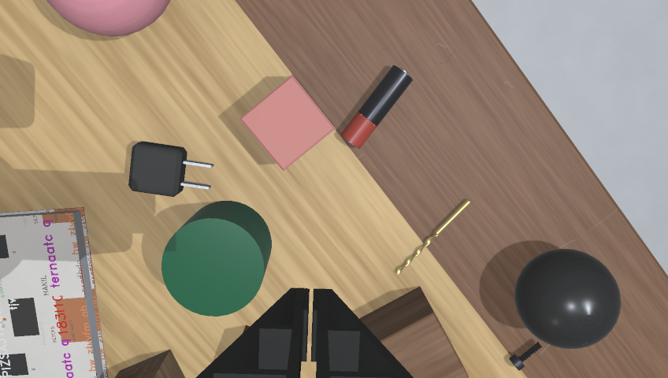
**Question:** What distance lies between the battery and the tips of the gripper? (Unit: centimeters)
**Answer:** 19.1 cm.

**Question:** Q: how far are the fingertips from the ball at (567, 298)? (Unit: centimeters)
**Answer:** 20.2 cm.

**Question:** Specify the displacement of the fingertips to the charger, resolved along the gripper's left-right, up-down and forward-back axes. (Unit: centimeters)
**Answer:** Left: 8.6 cm, up: 1.6 cm and forward: 17.7 cm.

